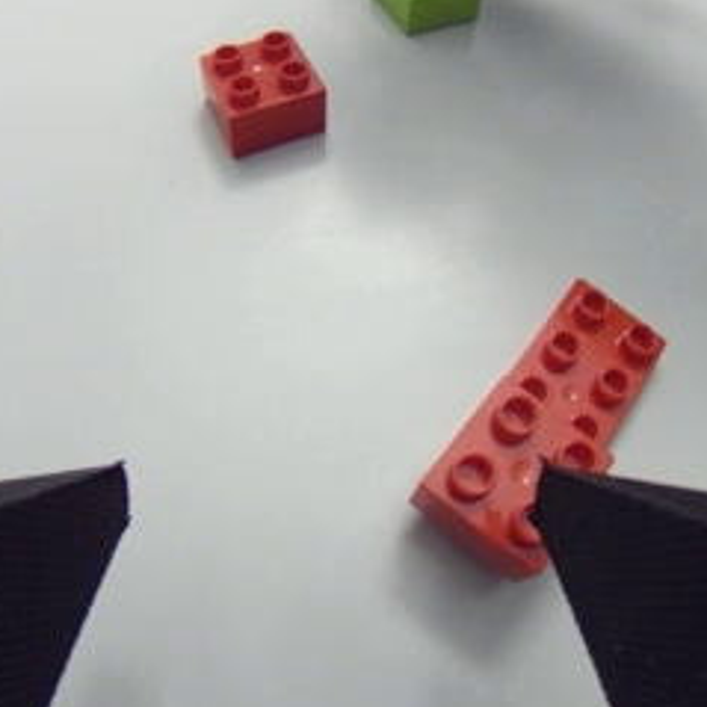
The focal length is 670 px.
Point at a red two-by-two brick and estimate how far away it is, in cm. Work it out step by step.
Position in the image: (261, 81)
Endpoints: (214, 106), (316, 75)
Apparent size = sqrt((316 - 214)**2 + (106 - 75)**2) = 107 px
Physical size ~ 3.1 cm
Distance from the camera = focal length * physical size / apparent size = 670 * 3.1 / 107 = 19.4 cm
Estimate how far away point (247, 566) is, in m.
0.148
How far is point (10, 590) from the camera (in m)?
0.071
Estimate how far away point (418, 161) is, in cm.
20.4
